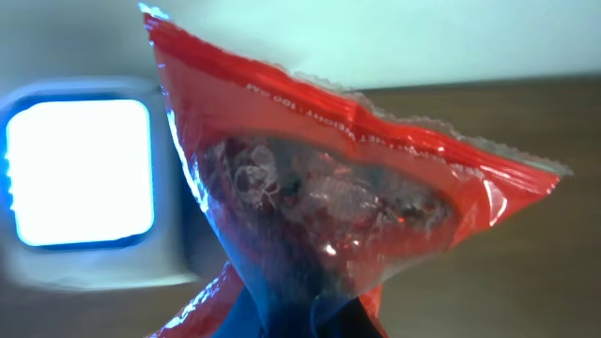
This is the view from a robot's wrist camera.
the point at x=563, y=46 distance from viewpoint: 25.0 cm
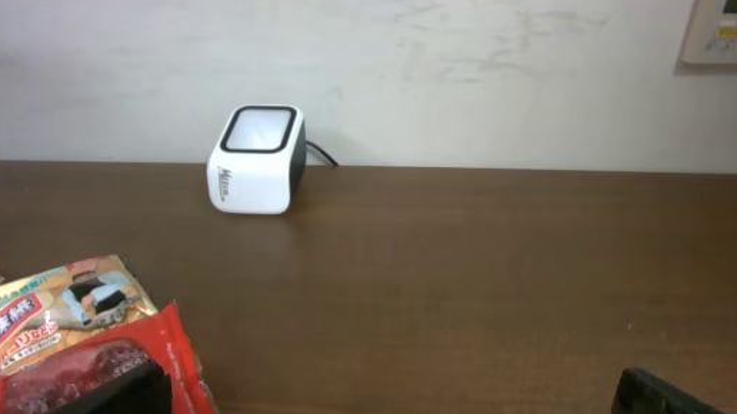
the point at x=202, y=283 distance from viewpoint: 40.9 cm
